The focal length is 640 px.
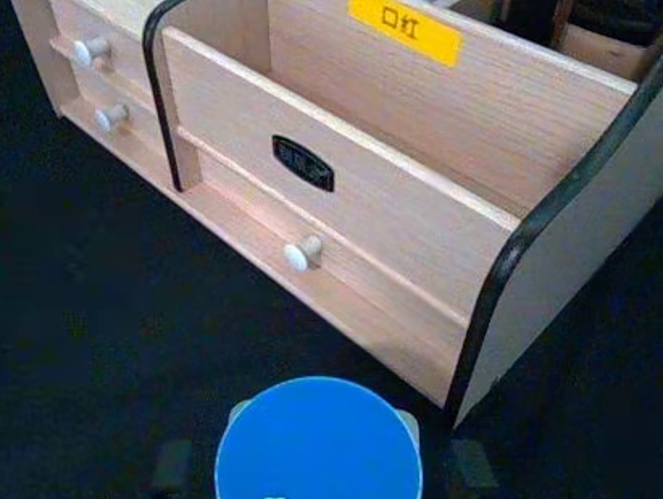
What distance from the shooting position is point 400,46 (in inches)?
9.44

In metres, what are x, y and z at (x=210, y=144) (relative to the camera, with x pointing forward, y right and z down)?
(0.265, -0.051, -0.044)

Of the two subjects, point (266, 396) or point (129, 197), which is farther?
point (129, 197)

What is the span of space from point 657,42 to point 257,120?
0.436 ft

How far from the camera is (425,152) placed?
10.37 inches

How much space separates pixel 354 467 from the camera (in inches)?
6.44

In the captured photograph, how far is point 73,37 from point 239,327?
174 mm

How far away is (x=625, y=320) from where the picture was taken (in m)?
0.260

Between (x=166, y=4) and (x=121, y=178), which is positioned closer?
(x=166, y=4)

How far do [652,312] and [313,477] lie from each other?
0.171 meters

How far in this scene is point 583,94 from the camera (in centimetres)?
20.0

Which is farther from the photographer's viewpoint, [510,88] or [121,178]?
[121,178]

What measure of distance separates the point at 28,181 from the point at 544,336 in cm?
25.9

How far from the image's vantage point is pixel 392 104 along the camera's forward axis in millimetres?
260

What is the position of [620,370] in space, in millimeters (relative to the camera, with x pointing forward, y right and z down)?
(246, 109, 46)

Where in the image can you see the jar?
(316, 477)

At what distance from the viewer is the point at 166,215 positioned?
0.306m

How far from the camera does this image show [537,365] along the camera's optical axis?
24.7 centimetres
